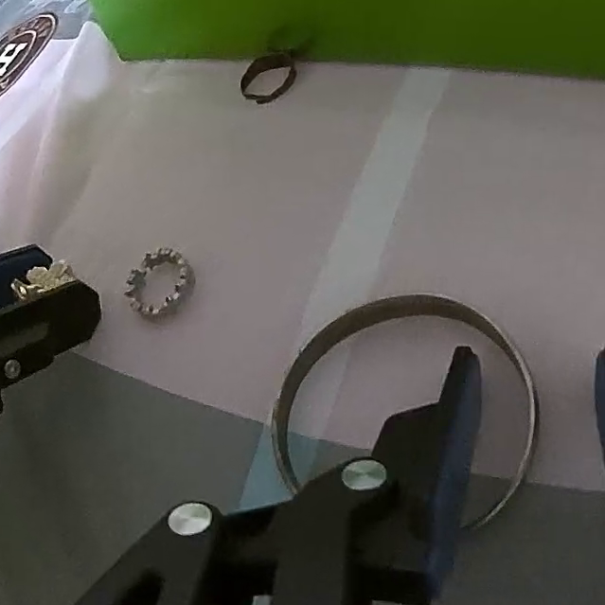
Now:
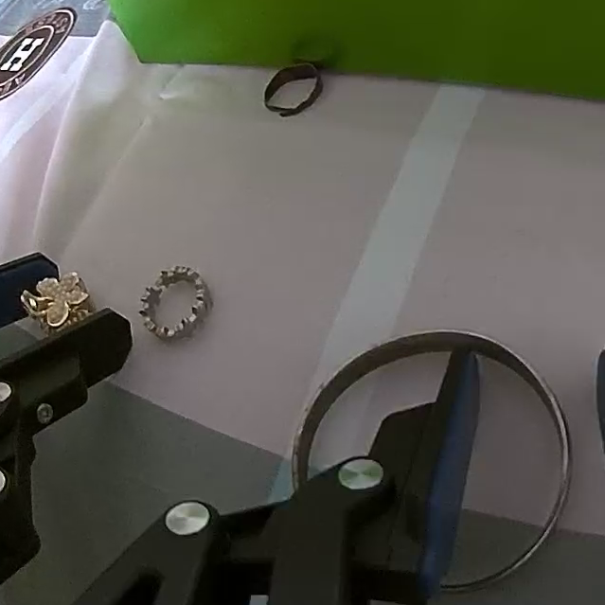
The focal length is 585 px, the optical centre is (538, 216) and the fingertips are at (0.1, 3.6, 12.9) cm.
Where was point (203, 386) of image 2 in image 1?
[187, 360]
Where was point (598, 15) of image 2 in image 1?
out of view
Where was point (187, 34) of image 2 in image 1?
[167, 30]
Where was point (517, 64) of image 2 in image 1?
[483, 44]
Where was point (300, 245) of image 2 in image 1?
[278, 222]
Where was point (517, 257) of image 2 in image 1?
[485, 223]
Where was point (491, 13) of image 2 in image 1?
out of view
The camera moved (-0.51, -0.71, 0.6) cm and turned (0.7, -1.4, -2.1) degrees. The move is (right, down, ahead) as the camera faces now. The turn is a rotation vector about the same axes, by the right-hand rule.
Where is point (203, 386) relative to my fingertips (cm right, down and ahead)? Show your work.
Same point in image 1: (187, 360)
Lens distortion: too large to triangulate
Depth by eye: about 12.6 cm
Right of the camera: about -8.5 cm
Down from the camera: about 4.3 cm
From the fingertips = (right, down, depth) - fingertips = (-8.5, 4.3, 12.6) - (0.1, 3.6, 12.9) = (-8.6, 0.7, -0.3) cm
Is that point where the fingertips would close? no
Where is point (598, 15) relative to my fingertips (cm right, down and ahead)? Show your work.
Same point in image 1: out of view, so can't triangulate
Depth by eye: about 15.3 cm
Right of the camera: about 1.7 cm
Down from the camera: about -5.5 cm
From the fingertips = (right, down, depth) - fingertips = (1.7, -5.5, 15.3) - (0.1, 3.6, 12.9) = (1.6, -9.1, 2.4) cm
Is that point where the fingertips would close? no
